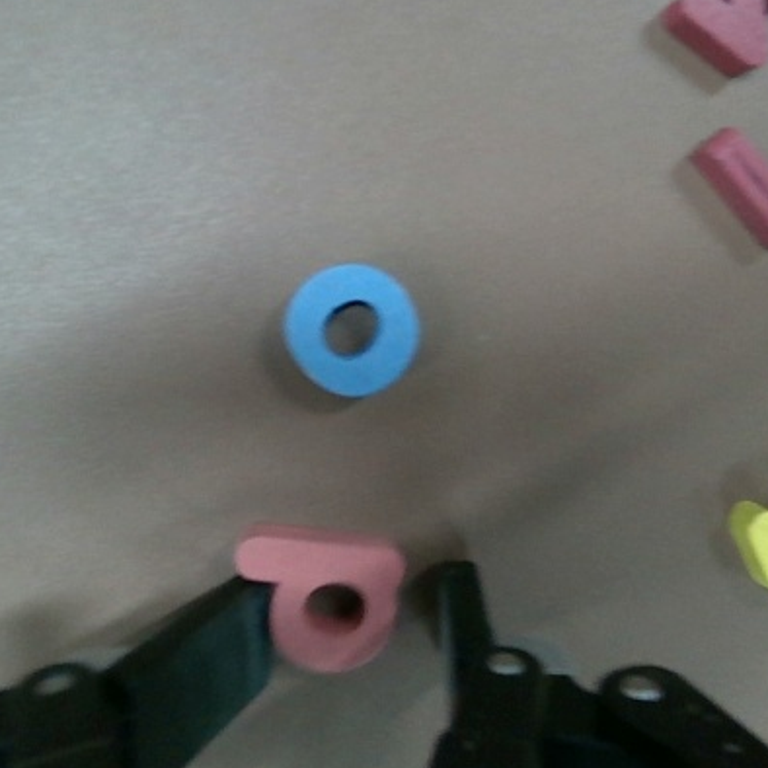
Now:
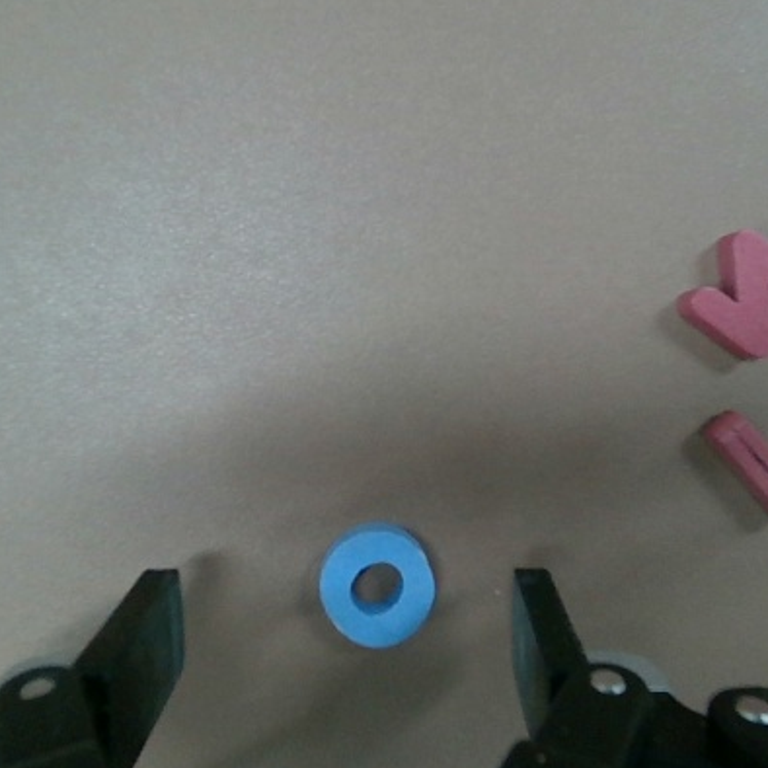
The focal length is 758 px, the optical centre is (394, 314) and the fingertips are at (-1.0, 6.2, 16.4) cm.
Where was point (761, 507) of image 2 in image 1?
[755, 234]
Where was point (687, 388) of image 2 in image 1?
[676, 110]
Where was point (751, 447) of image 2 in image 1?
[746, 164]
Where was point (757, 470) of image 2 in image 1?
[752, 189]
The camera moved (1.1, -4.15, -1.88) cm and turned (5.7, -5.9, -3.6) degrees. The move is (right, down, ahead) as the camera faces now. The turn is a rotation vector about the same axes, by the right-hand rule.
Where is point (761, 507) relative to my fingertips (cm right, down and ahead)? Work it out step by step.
In image 1: (755, 234)
Lens distortion: small
Without the rotation = (755, 234) rotated by (-5.7, 5.9, 3.6) degrees = (856, 334)
Shift in y = 334 - 507 = -173 px
Pixels from centre = 334 - 314 = 20 px
Depth = (focal length · move down - pixels from centre · move ahead) / shift = (758 · (-4.15) - 20 · (-1.88)) / (-173) = (-3145.7 - (-37.6)) / (-173) = -3108.1 / (-173) = 18.0 cm
Right of the camera = (x - centre x) · depth / focal length = (761 - 394) · 18.0 / 758 = 8.7 cm
Down from the camera = (y - centre y) · depth / focal length = (507 - 314) · 18.0 / 758 = 4.6 cm
Offset = (right, down, depth) - fingertips = (8.7, 4.6, 18.0) - (-1.0, 6.2, 16.4) = (9.7, -1.6, 1.6) cm
If I closed now, would that point be between the fingertips? no
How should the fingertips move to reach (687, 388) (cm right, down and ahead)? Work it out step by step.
In image 1: (676, 110)
Lens distortion: small
Without the rotation = (676, 110) rotated by (-5.7, 5.9, 3.6) degrees = (772, 203)
Shift in y = 203 - 388 = -185 px
Pixels from centre = 203 - 314 = -111 px
Depth = (focal length · move down - pixels from centre · move ahead) / shift = (758 · (-4.15) - (-111) · (-1.88)) / (-185) = (-3145.7 - 208.68) / (-185) = -3354.38 / (-185) = 18.1 cm
Right of the camera = (x - centre x) · depth / focal length = (687 - 394) · 18.1 / 758 = 7.0 cm
Down from the camera = (y - centre y) · depth / focal length = (388 - 314) · 18.1 / 758 = 1.8 cm
Offset = (right, down, depth) - fingertips = (7.0, 1.8, 18.1) - (-1.0, 6.2, 16.4) = (8.0, -4.4, 1.7) cm
If I closed now, would that point be between the fingertips? no
